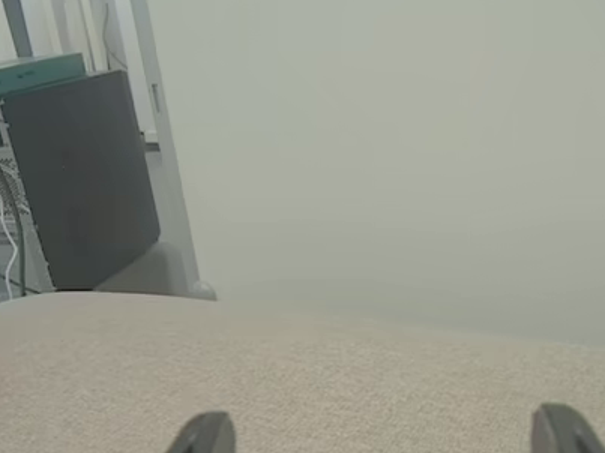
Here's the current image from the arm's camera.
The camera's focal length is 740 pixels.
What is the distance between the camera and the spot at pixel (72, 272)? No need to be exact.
It's roughly 183 cm from the lens.

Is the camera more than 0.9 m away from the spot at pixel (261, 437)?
No.

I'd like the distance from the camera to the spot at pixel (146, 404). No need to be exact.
Approximately 44 cm.

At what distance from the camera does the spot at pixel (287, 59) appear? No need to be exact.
Roughly 89 cm.

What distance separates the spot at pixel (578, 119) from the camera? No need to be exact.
73 cm, roughly.

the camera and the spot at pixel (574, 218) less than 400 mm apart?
No.

